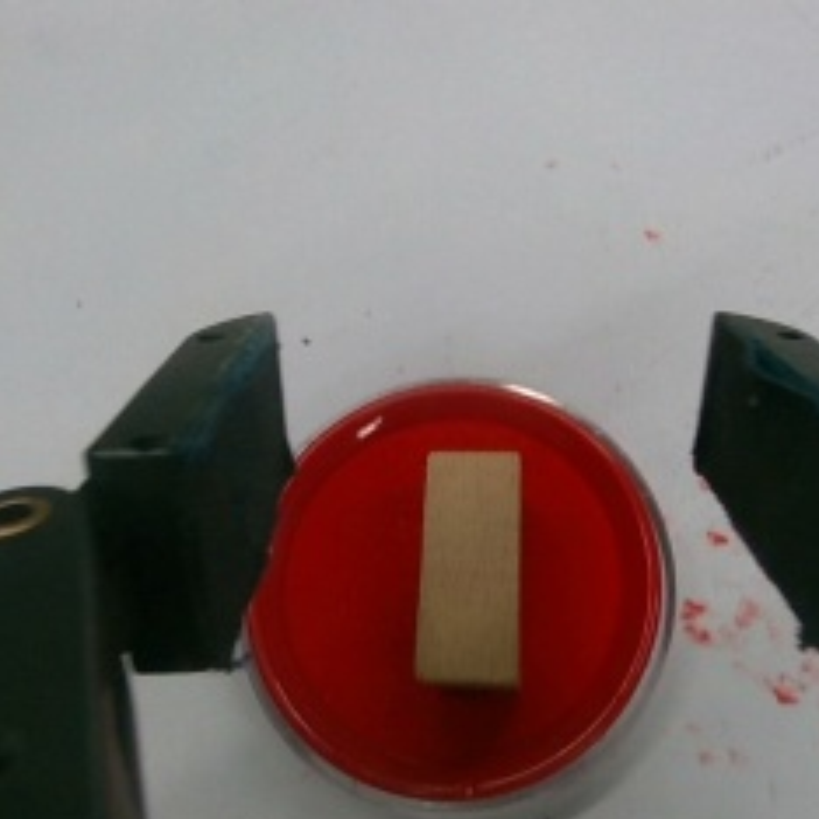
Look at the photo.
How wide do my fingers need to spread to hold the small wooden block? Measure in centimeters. 1.5 centimeters
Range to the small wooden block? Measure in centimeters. 11.1 centimeters
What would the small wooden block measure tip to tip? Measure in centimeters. 3.5 centimeters
